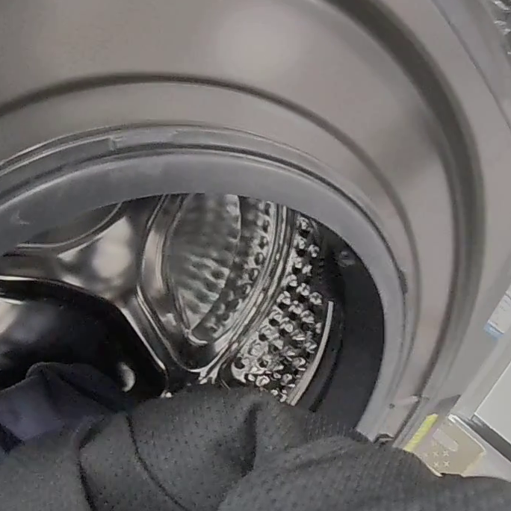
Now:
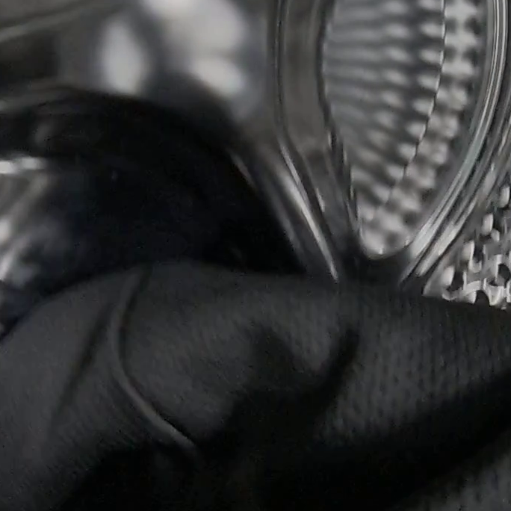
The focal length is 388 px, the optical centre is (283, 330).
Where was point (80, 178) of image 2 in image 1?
[43, 307]
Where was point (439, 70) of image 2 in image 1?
[233, 252]
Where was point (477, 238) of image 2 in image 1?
[254, 339]
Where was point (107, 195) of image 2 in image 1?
[57, 317]
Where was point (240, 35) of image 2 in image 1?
[125, 256]
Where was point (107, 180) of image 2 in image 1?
[58, 311]
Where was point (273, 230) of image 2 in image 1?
[138, 335]
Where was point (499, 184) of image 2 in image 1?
[267, 310]
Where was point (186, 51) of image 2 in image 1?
[100, 262]
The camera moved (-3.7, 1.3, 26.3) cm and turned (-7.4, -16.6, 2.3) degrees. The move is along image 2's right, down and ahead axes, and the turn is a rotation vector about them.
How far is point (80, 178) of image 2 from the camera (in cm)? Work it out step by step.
Match in image 1: (43, 307)
Lens distortion: too large to triangulate
Estimated depth ≈ 19.0 cm
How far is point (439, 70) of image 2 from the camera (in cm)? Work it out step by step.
Match in image 1: (233, 252)
Lens distortion: too large to triangulate
Estimated depth ≈ 23.1 cm
